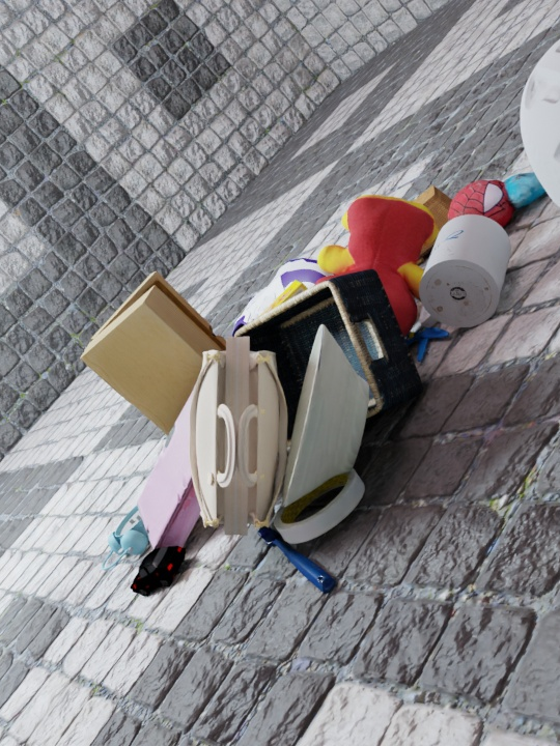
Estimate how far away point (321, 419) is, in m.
0.88
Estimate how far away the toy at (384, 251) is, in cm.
110.3
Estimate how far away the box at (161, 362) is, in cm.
119.1
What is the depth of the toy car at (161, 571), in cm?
111.5
